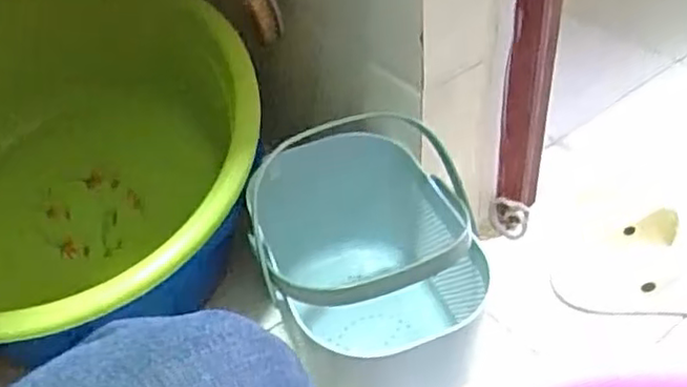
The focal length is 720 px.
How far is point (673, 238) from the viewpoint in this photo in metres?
0.798

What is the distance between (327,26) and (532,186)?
336 mm

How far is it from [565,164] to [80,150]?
66.1 cm

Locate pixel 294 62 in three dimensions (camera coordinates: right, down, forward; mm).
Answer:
(-67, -180, 986)

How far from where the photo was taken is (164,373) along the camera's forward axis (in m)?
0.259

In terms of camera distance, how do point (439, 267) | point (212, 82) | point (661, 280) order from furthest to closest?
point (212, 82) → point (661, 280) → point (439, 267)

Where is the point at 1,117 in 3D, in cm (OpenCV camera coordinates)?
(-42.6, -9.5, 89.1)

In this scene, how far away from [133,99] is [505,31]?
1.491 feet

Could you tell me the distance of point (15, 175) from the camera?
3.012ft

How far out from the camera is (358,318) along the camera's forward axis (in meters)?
0.836

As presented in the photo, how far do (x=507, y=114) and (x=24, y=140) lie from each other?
1.982ft

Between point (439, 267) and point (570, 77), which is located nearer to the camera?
point (439, 267)

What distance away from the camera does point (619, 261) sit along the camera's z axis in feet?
2.728

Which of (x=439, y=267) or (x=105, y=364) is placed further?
(x=439, y=267)

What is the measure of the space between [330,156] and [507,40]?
23.4cm

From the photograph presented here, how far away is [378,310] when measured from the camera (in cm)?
83.4

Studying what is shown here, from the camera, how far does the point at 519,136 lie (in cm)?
86.9

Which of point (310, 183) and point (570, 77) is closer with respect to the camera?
point (310, 183)

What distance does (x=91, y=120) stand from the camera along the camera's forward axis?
901mm

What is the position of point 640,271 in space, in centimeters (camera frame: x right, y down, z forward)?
(33.4, 8.8, 80.6)

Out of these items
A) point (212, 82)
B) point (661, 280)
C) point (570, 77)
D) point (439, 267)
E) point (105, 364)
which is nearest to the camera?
point (105, 364)

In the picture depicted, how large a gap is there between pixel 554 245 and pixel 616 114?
316mm

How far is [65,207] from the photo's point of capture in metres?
0.926
